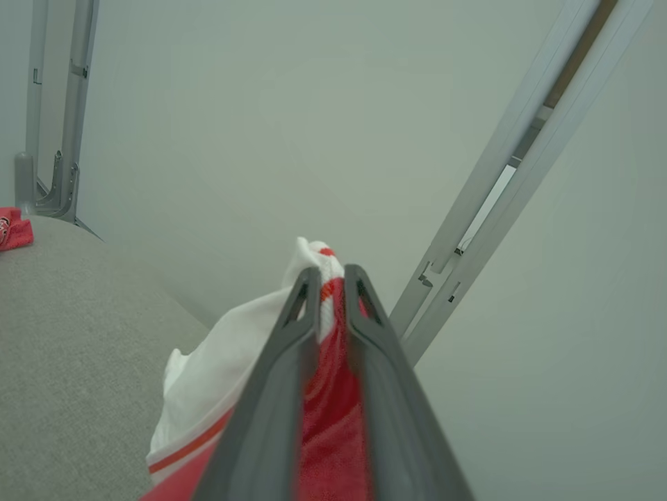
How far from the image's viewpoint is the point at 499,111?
1.554 ft

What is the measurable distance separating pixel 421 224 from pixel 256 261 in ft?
1.155

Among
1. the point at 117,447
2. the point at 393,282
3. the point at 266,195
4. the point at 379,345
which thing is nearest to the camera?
the point at 379,345

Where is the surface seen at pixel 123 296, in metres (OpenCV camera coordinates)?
(-0.256, 0.057, 0.405)

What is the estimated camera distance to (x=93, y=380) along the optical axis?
29.1 centimetres

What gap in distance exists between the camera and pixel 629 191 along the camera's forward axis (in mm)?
420

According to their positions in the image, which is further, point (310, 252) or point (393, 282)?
point (393, 282)

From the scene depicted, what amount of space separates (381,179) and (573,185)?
0.262 meters

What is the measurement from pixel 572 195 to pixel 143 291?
22.54 inches

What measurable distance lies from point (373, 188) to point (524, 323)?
0.303m

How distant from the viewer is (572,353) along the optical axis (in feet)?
1.553

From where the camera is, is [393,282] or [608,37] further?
[393,282]

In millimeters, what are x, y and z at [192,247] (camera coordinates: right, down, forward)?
(-337, -7, 803)

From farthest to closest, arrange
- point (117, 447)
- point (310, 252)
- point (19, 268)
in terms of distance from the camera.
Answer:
point (19, 268) > point (117, 447) > point (310, 252)

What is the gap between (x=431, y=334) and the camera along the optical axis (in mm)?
564

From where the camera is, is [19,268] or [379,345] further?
[19,268]

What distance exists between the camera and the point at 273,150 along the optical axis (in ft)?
2.142

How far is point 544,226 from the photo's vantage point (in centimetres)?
46.8

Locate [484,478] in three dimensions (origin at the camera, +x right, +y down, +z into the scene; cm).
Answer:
(24.5, 36.9, 55.6)

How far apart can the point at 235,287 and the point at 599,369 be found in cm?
65.3

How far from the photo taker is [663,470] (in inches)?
17.40

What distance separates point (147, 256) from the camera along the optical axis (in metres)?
0.889

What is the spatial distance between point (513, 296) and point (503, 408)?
0.176 m
